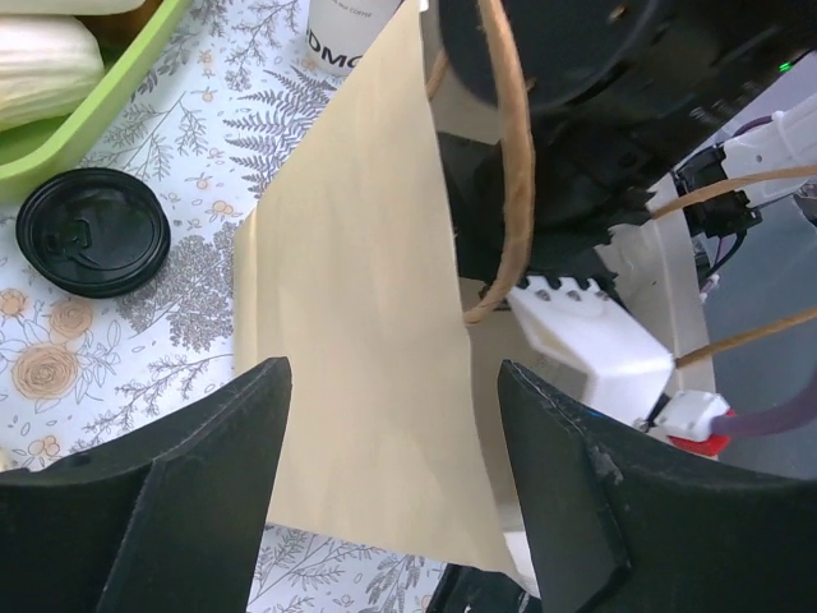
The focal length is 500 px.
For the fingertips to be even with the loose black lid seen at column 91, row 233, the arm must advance 18.7 cm.
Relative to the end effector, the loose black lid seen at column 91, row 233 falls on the left.
